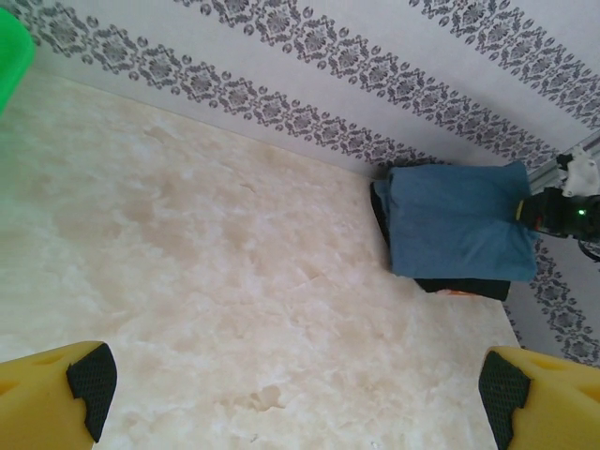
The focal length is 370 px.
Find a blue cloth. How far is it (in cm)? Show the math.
Location: (453, 225)
Edge pixels: (387, 225), (516, 221)
Size in the image = √((516 - 387)² + (225 - 221)²) = 129 px
Physical size ≈ 21.2 cm
Depth = focal length · physical size / size in the image = 370 · 21.2 / 129 = 60.8 cm
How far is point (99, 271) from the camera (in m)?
0.404
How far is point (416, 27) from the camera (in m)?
0.516
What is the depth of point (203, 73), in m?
0.537
